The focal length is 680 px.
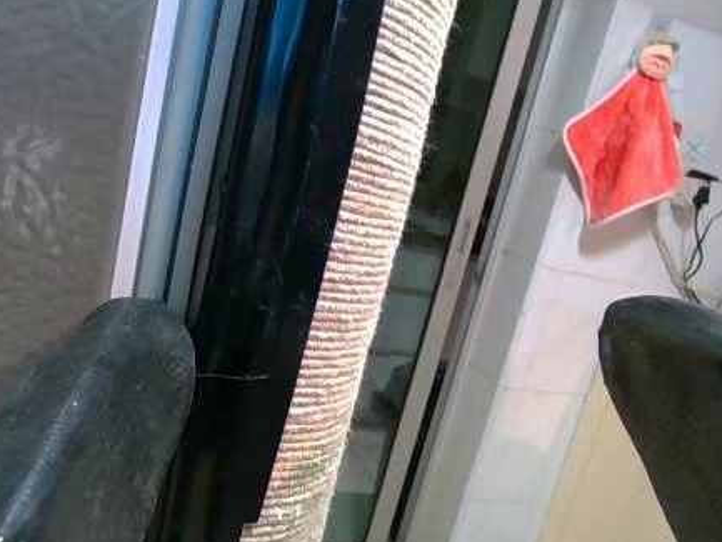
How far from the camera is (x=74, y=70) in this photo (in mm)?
85

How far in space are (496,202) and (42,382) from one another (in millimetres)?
1220

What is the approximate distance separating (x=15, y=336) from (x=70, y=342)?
0.060 feet

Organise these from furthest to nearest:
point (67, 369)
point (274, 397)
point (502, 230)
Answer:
point (502, 230) → point (274, 397) → point (67, 369)

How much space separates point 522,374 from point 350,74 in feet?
3.914

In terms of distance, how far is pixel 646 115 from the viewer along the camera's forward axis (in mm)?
1153

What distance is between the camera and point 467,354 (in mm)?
1269

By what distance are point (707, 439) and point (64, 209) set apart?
0.271ft

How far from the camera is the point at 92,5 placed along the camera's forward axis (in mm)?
82

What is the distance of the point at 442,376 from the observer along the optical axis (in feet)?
4.277

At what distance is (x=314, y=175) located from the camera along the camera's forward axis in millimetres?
83

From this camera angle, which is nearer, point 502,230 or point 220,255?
point 220,255

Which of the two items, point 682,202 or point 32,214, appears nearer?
point 32,214

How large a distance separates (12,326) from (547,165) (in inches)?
46.29

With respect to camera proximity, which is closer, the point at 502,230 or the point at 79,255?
the point at 79,255

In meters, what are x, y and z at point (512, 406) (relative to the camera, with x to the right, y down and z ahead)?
(0.272, 0.243, 1.230)

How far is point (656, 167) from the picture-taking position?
3.781ft

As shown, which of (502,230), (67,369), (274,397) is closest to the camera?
(67,369)

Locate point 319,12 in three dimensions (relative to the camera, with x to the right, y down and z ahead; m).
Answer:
(-0.005, -0.030, 0.079)

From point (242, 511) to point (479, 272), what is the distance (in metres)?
1.195

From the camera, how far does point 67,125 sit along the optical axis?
0.281ft

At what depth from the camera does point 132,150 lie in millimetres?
87

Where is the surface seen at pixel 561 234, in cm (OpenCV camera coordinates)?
(34.3, -6.3, 117.5)
